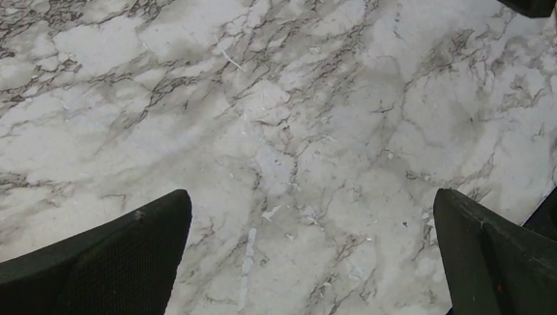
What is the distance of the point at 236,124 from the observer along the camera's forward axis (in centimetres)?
35.6

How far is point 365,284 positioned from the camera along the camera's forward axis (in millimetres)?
362

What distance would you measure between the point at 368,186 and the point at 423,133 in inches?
3.37

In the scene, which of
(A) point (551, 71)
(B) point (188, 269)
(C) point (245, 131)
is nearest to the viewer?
(B) point (188, 269)

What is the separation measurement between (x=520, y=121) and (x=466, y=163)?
104mm

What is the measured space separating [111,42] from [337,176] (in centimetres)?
21.4

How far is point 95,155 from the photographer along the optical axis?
1.056ft

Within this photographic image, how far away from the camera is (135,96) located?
338 mm

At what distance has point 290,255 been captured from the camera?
1.142ft

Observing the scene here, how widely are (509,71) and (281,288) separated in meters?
0.363

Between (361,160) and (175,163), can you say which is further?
(361,160)

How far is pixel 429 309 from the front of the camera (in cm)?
37.6

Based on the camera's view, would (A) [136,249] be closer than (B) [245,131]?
Yes

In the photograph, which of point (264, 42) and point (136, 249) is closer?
point (136, 249)

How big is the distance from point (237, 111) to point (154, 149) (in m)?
0.073

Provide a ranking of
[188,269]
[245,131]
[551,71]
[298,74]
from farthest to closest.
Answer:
[551,71] > [298,74] > [245,131] > [188,269]

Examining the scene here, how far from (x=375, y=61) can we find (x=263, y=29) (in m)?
0.116

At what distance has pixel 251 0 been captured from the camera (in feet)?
1.255

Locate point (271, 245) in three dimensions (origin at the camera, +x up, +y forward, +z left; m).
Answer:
(-0.071, 0.345, 0.005)

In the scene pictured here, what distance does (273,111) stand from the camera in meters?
0.368

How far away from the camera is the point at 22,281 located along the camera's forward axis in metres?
0.076

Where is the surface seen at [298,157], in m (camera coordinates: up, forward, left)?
(0.000, 0.367, -0.018)

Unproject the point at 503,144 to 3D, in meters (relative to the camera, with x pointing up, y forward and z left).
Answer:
(0.014, 0.441, -0.252)
